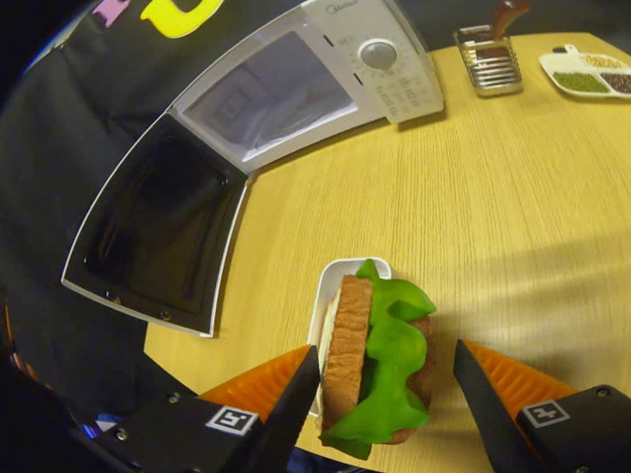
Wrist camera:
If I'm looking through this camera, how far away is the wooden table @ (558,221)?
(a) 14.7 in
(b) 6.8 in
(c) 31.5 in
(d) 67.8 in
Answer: (b) 6.8 in
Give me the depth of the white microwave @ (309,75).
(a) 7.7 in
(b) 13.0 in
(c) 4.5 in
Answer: (b) 13.0 in
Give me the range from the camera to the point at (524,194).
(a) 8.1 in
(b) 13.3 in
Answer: (a) 8.1 in
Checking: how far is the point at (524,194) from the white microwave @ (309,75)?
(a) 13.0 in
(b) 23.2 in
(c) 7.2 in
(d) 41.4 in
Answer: (a) 13.0 in
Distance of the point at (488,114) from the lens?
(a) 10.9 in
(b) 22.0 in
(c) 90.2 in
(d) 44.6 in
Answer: (a) 10.9 in
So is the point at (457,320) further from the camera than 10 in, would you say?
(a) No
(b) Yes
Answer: (a) No
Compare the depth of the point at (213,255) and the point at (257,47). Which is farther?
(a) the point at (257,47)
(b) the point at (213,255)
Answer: (b) the point at (213,255)
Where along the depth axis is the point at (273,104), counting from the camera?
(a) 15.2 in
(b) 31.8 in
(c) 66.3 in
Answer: (a) 15.2 in
